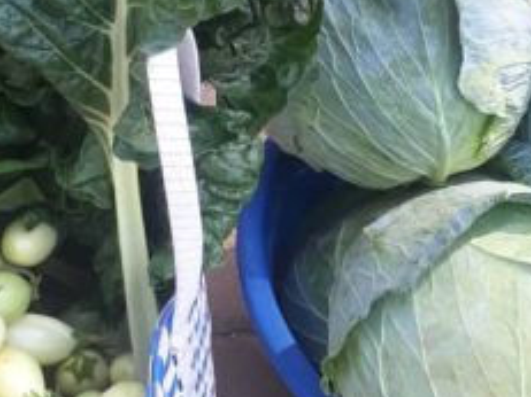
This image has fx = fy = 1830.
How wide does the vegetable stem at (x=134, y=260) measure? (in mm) Roughly 17 mm.
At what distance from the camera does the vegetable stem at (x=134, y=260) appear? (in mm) Roughly 1127 mm.
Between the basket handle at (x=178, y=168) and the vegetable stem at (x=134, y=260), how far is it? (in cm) Roughly 12.7 cm.
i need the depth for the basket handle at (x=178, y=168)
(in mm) Roughly 1020 mm.
